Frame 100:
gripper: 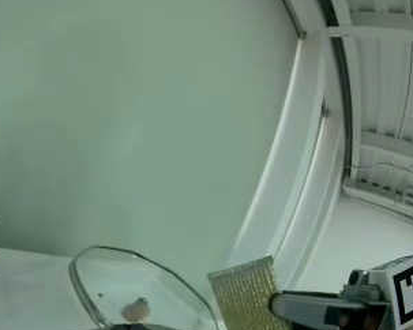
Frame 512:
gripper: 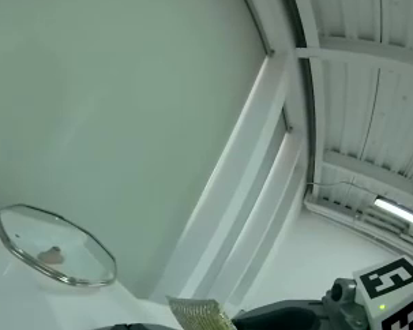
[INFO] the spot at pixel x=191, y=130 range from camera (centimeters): 115
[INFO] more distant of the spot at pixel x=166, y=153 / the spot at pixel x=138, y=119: spot at pixel x=166, y=153
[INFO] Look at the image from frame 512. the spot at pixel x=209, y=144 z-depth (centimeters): 133
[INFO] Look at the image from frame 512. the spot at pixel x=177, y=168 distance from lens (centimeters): 111
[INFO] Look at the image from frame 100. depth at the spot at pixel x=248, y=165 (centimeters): 116
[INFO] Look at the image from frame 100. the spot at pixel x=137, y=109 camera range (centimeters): 57
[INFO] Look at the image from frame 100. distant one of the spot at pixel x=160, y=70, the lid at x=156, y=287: spot at pixel x=160, y=70
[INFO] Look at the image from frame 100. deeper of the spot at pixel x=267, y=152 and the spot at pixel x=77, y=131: spot at pixel x=267, y=152
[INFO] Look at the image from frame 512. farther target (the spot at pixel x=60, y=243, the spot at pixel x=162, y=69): spot at pixel x=162, y=69
